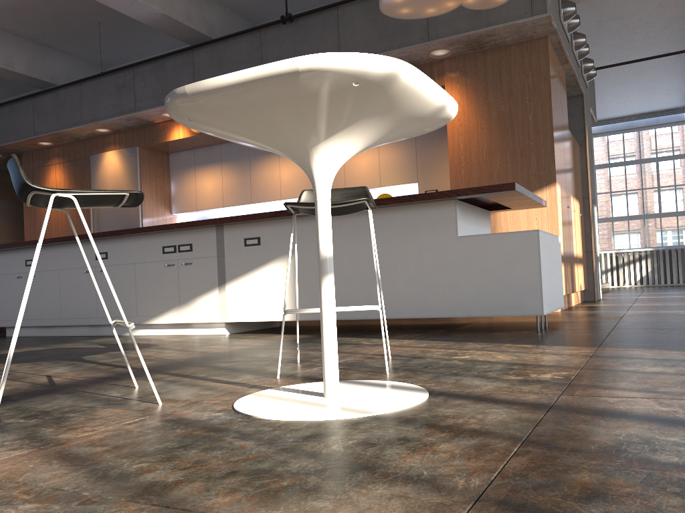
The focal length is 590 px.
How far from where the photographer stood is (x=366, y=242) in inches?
171

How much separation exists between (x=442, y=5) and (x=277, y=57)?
7.79 feet

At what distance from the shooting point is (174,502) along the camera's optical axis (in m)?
1.03

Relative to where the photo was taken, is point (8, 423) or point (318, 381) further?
point (318, 381)

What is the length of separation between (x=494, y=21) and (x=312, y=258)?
2.94 m

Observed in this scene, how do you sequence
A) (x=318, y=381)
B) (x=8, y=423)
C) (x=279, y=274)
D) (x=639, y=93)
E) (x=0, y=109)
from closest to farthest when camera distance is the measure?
(x=8, y=423), (x=318, y=381), (x=279, y=274), (x=0, y=109), (x=639, y=93)

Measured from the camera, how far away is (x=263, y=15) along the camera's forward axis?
7.77 m

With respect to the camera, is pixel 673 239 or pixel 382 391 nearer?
pixel 382 391

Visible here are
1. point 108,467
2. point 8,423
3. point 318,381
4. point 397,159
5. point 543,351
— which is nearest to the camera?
point 108,467

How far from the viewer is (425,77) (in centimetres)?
166

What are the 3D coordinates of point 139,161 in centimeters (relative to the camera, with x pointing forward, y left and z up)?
(825, 318, 151)

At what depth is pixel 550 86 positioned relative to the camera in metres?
5.79

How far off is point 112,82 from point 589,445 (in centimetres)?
810

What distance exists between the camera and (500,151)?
6011mm

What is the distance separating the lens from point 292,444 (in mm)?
1372

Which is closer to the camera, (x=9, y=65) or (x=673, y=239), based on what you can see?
(x=9, y=65)

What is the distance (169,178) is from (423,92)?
25.3ft

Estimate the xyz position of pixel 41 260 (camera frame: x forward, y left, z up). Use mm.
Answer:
(5945, 3278, 93)

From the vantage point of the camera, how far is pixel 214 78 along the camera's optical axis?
1.60m

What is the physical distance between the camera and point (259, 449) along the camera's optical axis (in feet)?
4.42

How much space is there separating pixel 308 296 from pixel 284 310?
2.07 meters

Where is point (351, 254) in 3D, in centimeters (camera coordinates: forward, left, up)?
(439, 12, 11)

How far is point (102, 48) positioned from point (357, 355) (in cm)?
764
